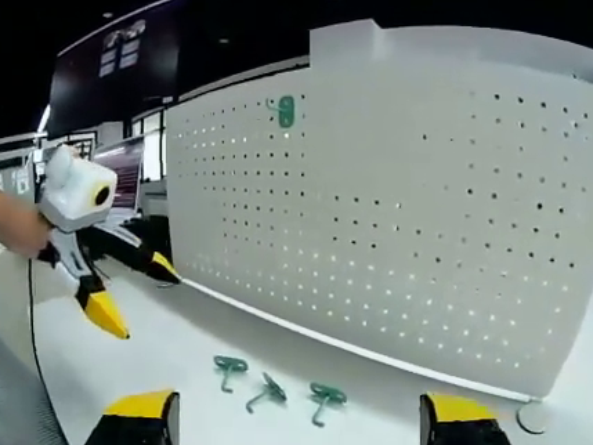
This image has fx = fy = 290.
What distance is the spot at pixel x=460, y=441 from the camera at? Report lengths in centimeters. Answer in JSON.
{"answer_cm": 5.5}
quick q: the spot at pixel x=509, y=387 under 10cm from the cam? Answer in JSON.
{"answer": false}
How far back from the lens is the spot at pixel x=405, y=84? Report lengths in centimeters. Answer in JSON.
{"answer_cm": 28.0}
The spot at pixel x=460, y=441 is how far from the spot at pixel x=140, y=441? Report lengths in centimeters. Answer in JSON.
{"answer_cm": 9.3}
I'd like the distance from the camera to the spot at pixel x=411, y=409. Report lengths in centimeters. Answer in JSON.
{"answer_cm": 25.5}
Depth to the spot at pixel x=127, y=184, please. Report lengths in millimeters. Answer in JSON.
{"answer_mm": 782}
